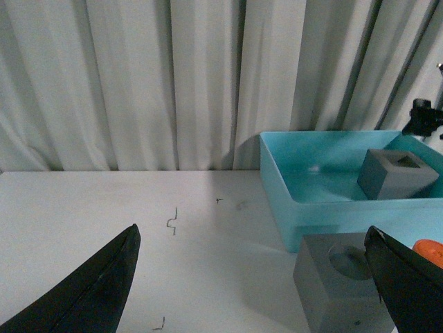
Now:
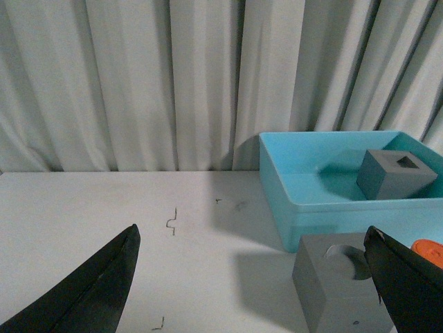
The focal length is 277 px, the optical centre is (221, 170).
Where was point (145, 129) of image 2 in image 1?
[146, 128]
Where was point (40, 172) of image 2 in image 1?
[40, 171]
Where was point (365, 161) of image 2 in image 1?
[366, 160]
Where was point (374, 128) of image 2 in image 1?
[376, 128]
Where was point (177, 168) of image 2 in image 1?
[178, 168]
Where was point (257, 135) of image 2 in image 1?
[257, 135]
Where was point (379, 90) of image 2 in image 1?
[381, 89]
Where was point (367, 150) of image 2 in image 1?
[369, 150]
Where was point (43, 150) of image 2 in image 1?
[43, 150]
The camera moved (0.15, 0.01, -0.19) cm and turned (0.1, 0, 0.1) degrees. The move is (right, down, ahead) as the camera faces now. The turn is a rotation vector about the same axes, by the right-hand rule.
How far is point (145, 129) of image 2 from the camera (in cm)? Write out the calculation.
Same point in image 1: (146, 128)
Lens distortion: small
Without the rotation = (146, 128) rotated by (-0.1, 0, -0.1) degrees = (146, 129)
Shift in x = 146 - 145 = 1 px, too small to triangulate
Depth by eye ≈ 56.7 cm
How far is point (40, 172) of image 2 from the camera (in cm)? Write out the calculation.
Same point in image 1: (40, 171)
Lens distortion: small
Without the rotation = (40, 171) rotated by (-0.1, 0, -0.1) degrees = (40, 172)
Shift in x = 40 - 40 = 0 px, too small to triangulate
Depth by eye ≈ 62.1 cm
